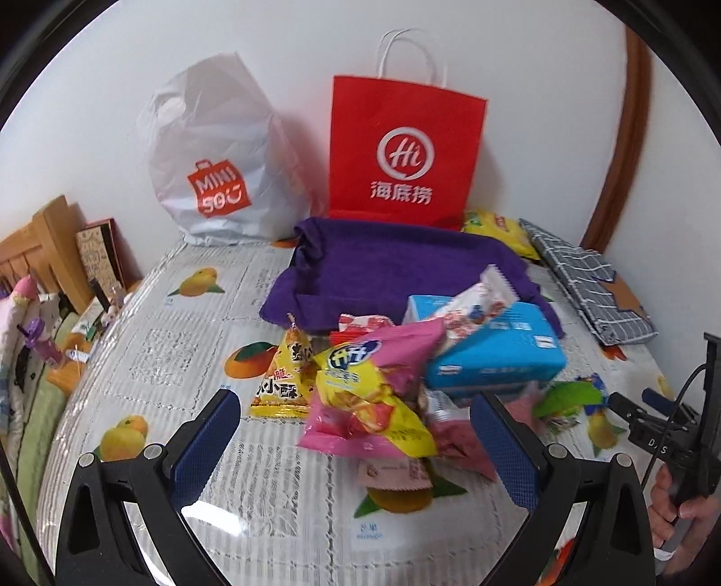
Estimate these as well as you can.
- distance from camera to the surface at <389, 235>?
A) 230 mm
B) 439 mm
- B
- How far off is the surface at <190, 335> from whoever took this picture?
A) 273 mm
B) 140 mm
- A
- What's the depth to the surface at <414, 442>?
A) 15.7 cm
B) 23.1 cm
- A
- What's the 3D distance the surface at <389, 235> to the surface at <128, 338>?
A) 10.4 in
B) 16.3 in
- B
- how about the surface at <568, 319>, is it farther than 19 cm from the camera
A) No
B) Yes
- B
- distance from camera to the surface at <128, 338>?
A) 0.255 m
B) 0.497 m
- A
